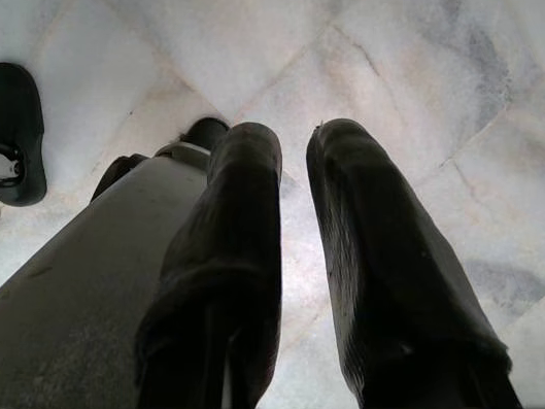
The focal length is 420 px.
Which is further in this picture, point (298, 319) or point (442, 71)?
point (298, 319)

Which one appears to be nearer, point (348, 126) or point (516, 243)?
point (348, 126)

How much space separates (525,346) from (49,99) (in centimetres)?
86.9

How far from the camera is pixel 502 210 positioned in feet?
2.20

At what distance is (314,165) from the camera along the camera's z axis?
0.306 feet

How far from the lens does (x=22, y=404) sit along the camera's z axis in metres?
0.09

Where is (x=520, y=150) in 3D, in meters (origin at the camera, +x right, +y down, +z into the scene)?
(0.393, -0.085, 0.644)

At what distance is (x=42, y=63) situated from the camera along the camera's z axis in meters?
0.56

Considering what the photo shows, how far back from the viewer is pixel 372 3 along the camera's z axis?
57.5cm

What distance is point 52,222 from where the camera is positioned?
0.63 metres

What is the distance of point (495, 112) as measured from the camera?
0.62 m

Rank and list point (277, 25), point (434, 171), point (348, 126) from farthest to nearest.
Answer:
point (434, 171) → point (277, 25) → point (348, 126)

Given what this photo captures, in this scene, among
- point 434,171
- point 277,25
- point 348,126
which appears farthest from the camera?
point 434,171

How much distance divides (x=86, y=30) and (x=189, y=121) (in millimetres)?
178

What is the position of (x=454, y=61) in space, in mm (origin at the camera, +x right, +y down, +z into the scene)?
(269, -211, 598)

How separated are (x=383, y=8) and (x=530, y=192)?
37.7cm

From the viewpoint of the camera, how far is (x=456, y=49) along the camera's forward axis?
0.59 meters

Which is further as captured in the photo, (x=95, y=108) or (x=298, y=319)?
(x=298, y=319)

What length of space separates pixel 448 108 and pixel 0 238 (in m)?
0.70

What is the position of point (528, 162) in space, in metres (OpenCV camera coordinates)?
(0.408, -0.067, 0.651)

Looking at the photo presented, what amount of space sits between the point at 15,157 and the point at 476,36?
26.30 inches

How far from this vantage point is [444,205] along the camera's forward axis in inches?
26.02

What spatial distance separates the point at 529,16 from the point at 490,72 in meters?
0.09
